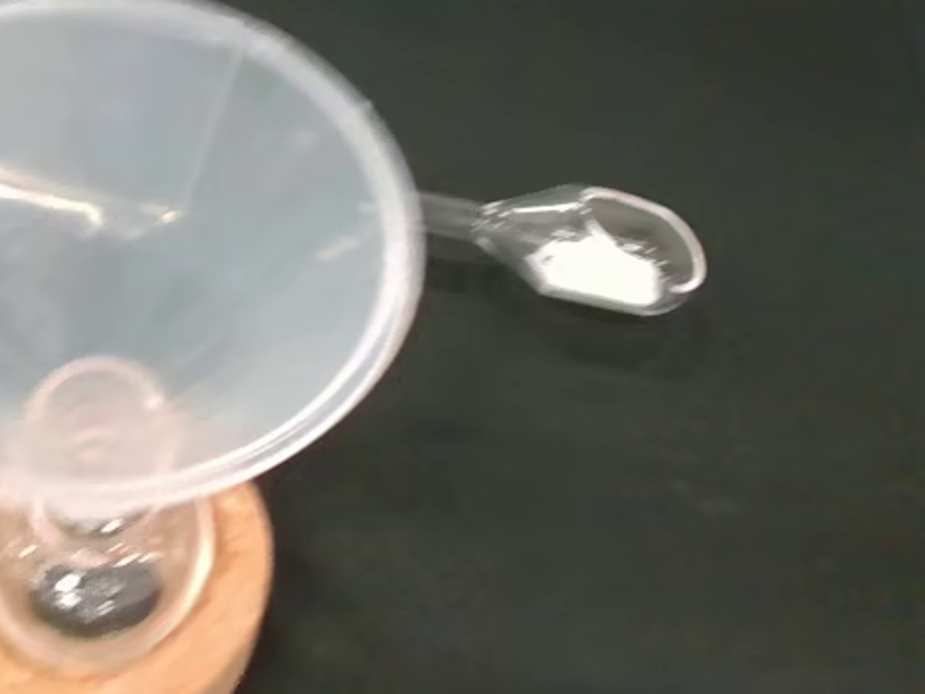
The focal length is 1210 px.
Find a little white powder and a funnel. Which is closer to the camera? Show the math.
Little white powder: at (613, 268), depth ≈ 38.3 cm
Funnel: at (94, 223), depth ≈ 21.8 cm
Comparison: 21.8 < 38.3
Answer: funnel
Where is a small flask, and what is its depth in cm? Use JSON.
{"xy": [94, 579], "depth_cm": 25.7}
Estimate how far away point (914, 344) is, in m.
0.40
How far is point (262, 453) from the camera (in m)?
0.18
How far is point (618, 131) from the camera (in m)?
0.44
